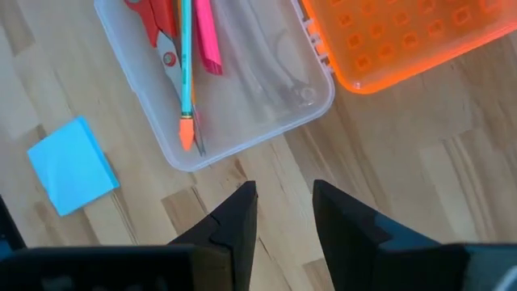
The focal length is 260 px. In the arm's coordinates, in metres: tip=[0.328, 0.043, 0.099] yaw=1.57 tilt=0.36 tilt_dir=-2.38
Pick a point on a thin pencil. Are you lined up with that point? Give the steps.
Thin pencil: pixel (186, 73)
Where the gripper would land: (310, 157)
Offset right in the image ≈ -0.095 m
Offset up in the image ≈ 0.065 m
Image right, in the arm's axes = (cos(yaw), sin(yaw)) = (cos(1.57), sin(1.57)) = (0.001, 1.000)
Image up, in the arm's axes = (-sin(yaw), cos(yaw)) = (-1.000, 0.001)
Move = offset right × image right + offset up × image up = -0.095 × (0.001, 1.000) + 0.065 × (-1.000, 0.001) = (-0.065, -0.095) m
Goal = tip + move = (0.328, 0.043) + (-0.065, -0.095) = (0.263, -0.052) m
Length of the move = √((-0.065)² + (-0.095)²) = 0.115 m
Lined up (within 0.02 m)? 0.115 ≥ 0.02, so no
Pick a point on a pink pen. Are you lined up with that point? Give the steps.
Pink pen: pixel (205, 34)
Where the gripper would land: (310, 157)
Offset right in the image ≈ -0.080 m
Offset up in the image ≈ 0.095 m
Image right, in the arm's axes = (cos(yaw), sin(yaw)) = (cos(1.57), sin(1.57)) = (0.001, 1.000)
Image up, in the arm's axes = (-sin(yaw), cos(yaw)) = (-1.000, 0.001)
Move = offset right × image right + offset up × image up = -0.080 × (0.001, 1.000) + 0.095 × (-1.000, 0.001) = (-0.095, -0.080) m
Goal = tip + move = (0.328, 0.043) + (-0.095, -0.080) = (0.233, -0.037) m
Length of the move = √((-0.095)² + (-0.080)²) = 0.124 m
Lined up (within 0.02 m)? 0.124 ≥ 0.02, so no
